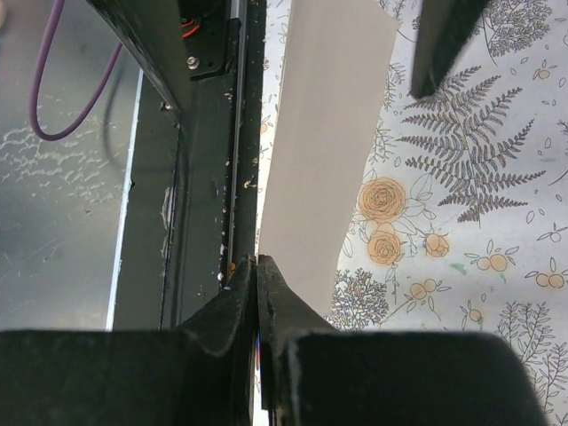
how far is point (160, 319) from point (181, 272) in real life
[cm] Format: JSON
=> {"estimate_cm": 4.9}
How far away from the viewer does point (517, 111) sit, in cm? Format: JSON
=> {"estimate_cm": 31.6}
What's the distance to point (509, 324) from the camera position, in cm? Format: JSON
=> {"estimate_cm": 28.1}
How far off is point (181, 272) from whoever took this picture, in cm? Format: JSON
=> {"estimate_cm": 37.1}
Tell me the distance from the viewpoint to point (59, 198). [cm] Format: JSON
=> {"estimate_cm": 44.6}
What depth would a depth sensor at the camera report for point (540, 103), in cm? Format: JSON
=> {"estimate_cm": 31.2}
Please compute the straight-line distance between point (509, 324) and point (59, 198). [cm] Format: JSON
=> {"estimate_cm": 47.2}
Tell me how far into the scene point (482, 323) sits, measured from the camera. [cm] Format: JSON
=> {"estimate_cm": 28.7}
